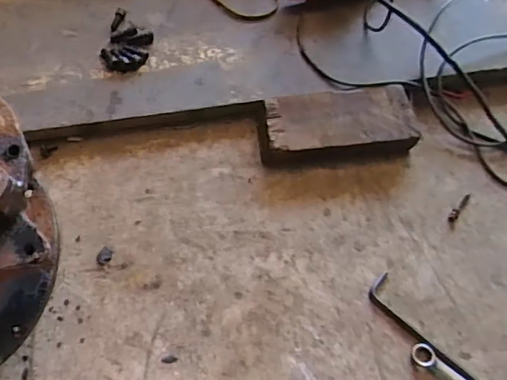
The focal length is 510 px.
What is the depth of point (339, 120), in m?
0.726
